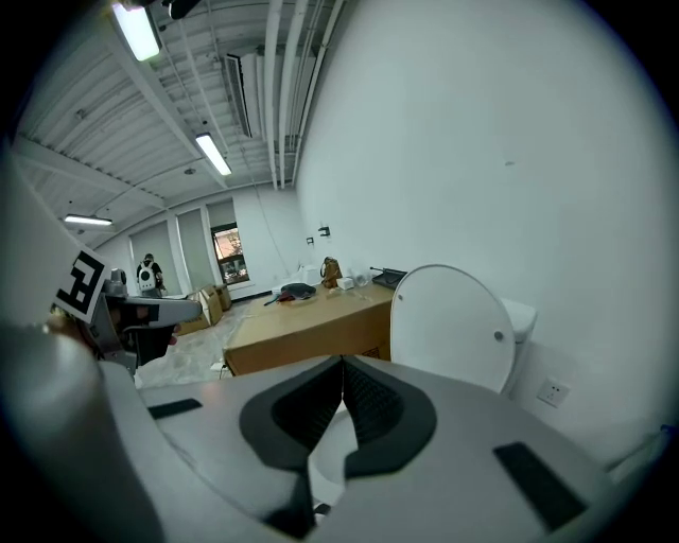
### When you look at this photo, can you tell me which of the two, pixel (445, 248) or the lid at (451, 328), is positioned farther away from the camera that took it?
pixel (445, 248)

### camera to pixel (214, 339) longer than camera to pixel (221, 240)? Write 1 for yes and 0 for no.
0

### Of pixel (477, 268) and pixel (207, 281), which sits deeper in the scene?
pixel (207, 281)

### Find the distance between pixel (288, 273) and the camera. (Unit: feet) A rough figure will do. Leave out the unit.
12

